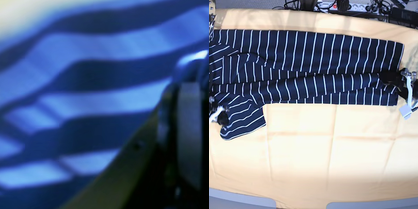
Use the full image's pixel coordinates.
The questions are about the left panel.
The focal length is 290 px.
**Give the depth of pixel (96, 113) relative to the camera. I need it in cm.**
15.0 centimeters

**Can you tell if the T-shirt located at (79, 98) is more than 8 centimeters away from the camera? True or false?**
true

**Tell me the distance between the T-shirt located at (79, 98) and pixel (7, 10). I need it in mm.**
74 millimeters

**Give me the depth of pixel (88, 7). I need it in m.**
0.159 meters

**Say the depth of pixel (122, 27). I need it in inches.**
5.9 inches

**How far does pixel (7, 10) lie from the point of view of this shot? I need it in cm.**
19.3 centimeters

